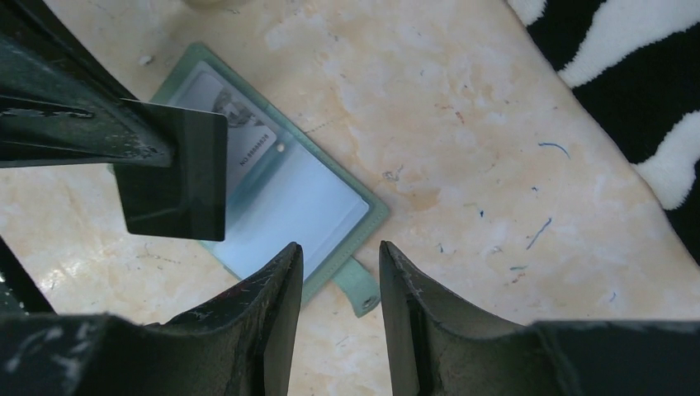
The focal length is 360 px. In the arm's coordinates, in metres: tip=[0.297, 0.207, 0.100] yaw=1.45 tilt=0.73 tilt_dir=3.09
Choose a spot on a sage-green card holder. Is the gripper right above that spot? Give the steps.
Sage-green card holder: pixel (297, 201)
Going straight down, the gripper lands at: (350, 214)
Gap right in the picture ≈ -0.033 m
Gap up in the picture ≈ 0.009 m
Picture right, in the arm's axes = (cos(yaw), sin(yaw)) = (cos(1.45), sin(1.45)) = (0.121, 0.993)
Picture up, in the arm's axes = (-sin(yaw), cos(yaw)) = (-0.993, 0.121)
Move = gap right × picture right + gap up × picture up = -0.033 × (0.121, 0.993) + 0.009 × (-0.993, 0.121) = (-0.013, -0.032) m
Goal = tip + move = (0.297, 0.207) + (-0.013, -0.032) = (0.284, 0.175) m
Length of the move = √((-0.013)² + (-0.032)²) = 0.035 m
Lined up (within 0.02 m)? 0.035 ≥ 0.02, so no
